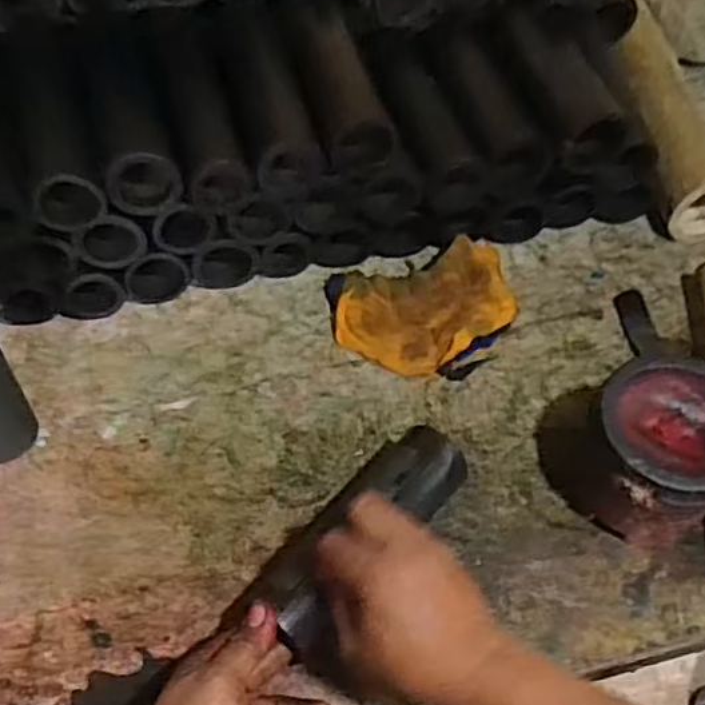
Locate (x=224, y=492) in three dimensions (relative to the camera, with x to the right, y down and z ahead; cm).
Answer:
(-9.6, 10.9, 59.2)

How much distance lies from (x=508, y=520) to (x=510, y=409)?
99 mm

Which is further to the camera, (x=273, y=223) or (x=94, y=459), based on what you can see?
(x=273, y=223)

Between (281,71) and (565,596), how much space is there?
1.492 ft

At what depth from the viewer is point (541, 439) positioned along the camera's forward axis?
63.8 centimetres

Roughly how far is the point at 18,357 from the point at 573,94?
50.1 cm

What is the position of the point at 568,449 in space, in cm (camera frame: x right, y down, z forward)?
(17.0, 8.2, 63.5)

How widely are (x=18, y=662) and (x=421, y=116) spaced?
526 mm

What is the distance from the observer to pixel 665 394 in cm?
57.1

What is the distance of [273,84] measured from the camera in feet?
2.19

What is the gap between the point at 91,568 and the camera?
550mm

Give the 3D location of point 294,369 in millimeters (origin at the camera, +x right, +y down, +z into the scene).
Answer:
(-48, 20, 667)

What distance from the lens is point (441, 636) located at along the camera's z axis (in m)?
0.42

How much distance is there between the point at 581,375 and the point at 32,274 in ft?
1.48

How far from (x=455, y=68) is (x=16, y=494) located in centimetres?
51.1

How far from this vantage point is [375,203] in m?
0.69

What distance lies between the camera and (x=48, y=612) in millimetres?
527

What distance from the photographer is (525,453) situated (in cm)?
62.5

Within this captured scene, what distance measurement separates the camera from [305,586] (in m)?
0.49
